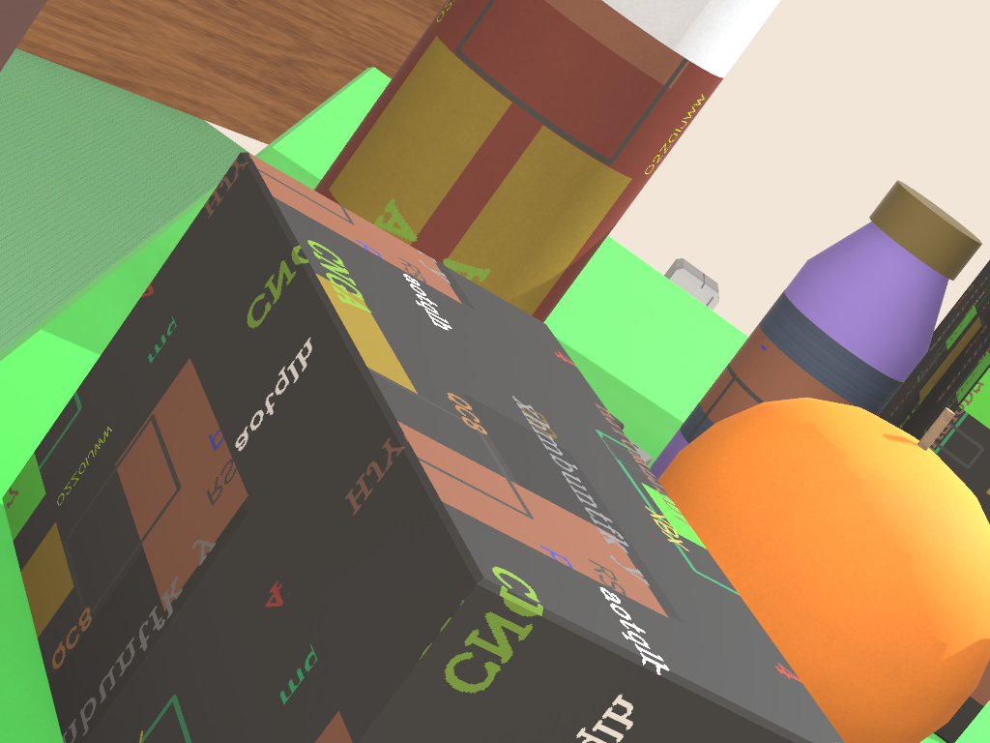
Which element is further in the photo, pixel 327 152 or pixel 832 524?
pixel 327 152

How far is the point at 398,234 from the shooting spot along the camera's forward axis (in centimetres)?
53.4

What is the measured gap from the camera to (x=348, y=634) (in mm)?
301

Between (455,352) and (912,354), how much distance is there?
35.0 centimetres

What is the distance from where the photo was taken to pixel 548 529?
1.043 feet

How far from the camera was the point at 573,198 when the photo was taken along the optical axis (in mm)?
534

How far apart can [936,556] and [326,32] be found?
15.580 ft

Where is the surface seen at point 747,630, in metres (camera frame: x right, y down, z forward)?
(0.034, 0.035, 0.337)

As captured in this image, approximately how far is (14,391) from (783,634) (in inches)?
6.53

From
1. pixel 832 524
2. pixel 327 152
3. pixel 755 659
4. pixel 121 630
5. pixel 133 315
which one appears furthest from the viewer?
pixel 327 152

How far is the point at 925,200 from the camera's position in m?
0.70

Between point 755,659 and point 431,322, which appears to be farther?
point 431,322

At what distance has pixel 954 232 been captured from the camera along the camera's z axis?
687 millimetres

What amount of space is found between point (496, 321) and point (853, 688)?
0.15m

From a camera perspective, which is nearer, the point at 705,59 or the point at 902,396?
the point at 705,59

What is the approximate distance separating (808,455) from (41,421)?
0.541 ft

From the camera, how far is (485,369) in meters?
0.37

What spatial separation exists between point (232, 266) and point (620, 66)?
0.17m

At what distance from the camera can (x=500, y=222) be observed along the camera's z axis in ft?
1.75

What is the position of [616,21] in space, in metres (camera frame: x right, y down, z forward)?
(0.026, -0.074, 0.520)

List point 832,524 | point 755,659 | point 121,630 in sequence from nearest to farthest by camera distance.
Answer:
point 755,659 → point 121,630 → point 832,524

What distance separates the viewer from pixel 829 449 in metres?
0.52

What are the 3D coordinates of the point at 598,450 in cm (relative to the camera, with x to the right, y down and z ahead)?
(1.6, 1.2, 37.1)
